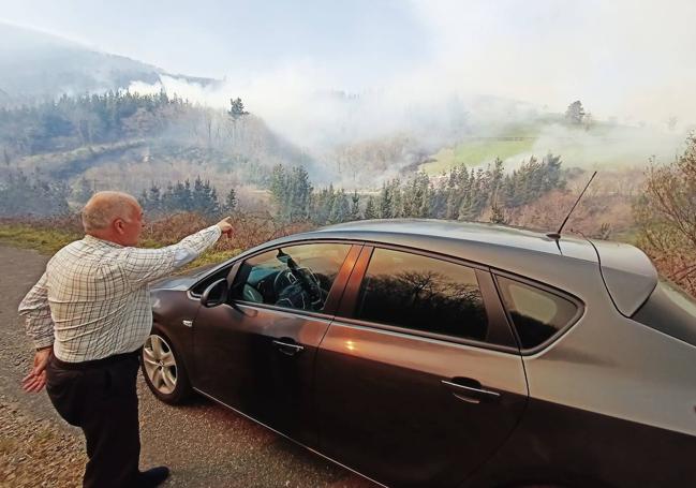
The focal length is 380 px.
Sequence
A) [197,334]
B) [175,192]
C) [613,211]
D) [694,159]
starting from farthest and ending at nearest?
[175,192], [613,211], [694,159], [197,334]

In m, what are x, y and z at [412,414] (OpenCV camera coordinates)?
(0.30, 0.80, 1.78)

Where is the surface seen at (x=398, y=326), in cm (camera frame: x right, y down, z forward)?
(25, 41, 192)

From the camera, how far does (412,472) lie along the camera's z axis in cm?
185

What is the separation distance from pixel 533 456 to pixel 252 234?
1085 cm

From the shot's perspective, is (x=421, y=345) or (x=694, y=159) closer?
(x=421, y=345)

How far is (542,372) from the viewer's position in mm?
1508

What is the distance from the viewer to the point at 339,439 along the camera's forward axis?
2.08 meters

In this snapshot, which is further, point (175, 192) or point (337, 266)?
point (175, 192)

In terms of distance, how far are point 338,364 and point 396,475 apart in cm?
61

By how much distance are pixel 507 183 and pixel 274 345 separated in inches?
1890

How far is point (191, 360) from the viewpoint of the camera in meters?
2.79

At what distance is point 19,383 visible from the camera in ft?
11.4

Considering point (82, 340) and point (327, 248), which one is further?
point (327, 248)

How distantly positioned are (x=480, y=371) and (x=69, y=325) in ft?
6.33

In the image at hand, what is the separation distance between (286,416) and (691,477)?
6.05 ft

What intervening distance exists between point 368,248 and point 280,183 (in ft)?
201

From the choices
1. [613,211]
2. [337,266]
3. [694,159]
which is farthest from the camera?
[613,211]

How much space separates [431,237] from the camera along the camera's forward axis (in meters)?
2.02

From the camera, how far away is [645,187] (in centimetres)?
655

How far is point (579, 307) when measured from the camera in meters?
1.56

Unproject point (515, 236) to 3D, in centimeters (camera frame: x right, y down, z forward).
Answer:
(92, -4, 210)

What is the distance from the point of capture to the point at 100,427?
6.52ft
